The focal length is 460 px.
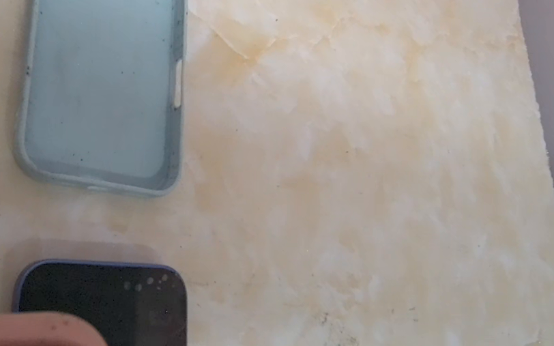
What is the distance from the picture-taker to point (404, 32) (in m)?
0.368

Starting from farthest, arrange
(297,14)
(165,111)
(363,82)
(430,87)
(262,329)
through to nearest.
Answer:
(430,87), (363,82), (297,14), (262,329), (165,111)

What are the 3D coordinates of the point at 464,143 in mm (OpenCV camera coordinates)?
(123, -21, 391)

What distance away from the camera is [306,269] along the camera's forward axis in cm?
25.9

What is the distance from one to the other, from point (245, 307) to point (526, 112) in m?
0.335

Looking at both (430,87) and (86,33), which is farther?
(430,87)

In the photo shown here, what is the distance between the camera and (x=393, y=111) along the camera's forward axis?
1.112 ft

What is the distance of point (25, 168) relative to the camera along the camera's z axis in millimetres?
157

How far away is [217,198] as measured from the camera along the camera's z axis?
0.740ft

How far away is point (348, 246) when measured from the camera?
0.284 metres

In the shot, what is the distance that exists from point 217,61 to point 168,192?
0.257 feet

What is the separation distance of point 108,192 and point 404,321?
7.66 inches

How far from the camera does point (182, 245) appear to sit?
20.7 cm

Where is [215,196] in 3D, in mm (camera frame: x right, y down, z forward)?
(-30, 11, 225)

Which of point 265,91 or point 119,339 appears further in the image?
point 265,91

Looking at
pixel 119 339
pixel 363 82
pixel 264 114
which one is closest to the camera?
pixel 119 339

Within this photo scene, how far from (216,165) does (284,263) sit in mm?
59

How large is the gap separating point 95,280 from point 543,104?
0.507 m

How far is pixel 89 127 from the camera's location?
181 millimetres

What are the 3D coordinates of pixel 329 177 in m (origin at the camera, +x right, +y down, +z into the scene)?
(0.026, 0.001, 0.285)

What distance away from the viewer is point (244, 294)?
0.746 ft

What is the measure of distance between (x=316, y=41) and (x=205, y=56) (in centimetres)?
8.7

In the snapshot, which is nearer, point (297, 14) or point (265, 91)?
point (265, 91)
